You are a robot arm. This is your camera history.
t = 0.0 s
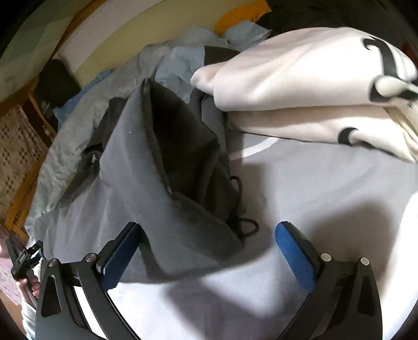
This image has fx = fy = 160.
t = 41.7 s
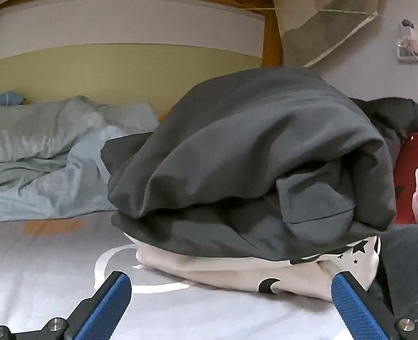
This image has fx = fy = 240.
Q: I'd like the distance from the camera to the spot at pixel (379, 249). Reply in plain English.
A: Measured from the camera, the spot at pixel (379, 249) is 181 mm away.
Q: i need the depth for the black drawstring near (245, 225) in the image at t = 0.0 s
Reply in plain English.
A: The black drawstring near (245, 225) in the image at t = 0.0 s lies at roughly 122 mm from the camera.
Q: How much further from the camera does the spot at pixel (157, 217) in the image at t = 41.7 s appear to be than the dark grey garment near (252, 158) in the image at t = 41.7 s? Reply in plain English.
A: With the dark grey garment near (252, 158) in the image at t = 41.7 s set to zero depth, the spot at pixel (157, 217) in the image at t = 41.7 s sits at 56 mm.
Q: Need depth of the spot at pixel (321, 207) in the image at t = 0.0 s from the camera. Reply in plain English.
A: Looking through the camera, the spot at pixel (321, 207) in the image at t = 0.0 s is about 97 mm away.
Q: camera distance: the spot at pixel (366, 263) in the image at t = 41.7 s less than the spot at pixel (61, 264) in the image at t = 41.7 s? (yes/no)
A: Yes
